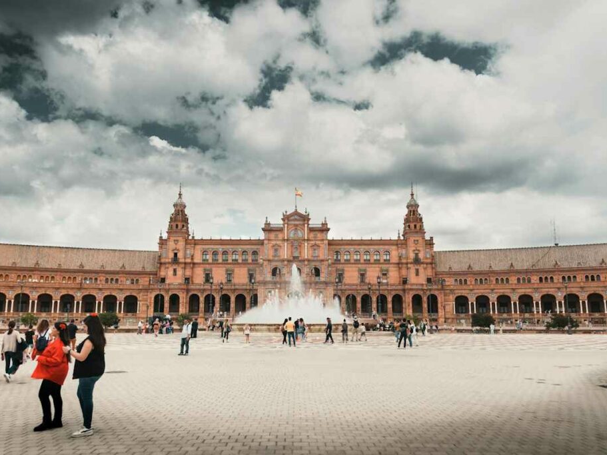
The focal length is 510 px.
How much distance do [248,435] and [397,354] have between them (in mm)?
18674

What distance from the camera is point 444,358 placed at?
2341cm

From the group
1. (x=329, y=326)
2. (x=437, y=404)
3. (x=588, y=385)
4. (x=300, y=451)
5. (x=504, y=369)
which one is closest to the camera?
(x=300, y=451)

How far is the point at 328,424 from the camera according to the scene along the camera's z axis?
9.39m

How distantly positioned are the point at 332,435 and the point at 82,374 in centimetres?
442

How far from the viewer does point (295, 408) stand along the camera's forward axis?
10.9 m

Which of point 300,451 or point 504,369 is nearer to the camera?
point 300,451

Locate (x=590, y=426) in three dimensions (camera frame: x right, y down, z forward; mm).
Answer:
(5476, 3797, 9722)

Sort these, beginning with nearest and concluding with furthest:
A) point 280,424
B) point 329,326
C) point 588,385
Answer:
point 280,424 → point 588,385 → point 329,326

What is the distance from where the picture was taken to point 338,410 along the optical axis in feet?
35.4

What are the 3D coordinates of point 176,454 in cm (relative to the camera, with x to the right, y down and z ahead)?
(-186, 334, 742)

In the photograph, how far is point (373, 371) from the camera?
1793 cm

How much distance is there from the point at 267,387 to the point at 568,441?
767 centimetres

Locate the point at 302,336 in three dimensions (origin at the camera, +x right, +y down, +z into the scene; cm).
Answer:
(-10, 786, 3646)

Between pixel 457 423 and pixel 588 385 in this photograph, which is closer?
pixel 457 423

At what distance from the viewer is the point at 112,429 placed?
9.05 metres

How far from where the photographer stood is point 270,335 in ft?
144

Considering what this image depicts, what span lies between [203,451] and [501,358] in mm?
19848

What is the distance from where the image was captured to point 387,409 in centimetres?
1093

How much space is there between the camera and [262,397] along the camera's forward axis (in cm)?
1228

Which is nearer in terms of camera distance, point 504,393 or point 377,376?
point 504,393

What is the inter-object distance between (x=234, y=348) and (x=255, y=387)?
16.4m

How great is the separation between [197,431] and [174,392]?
4.62 metres
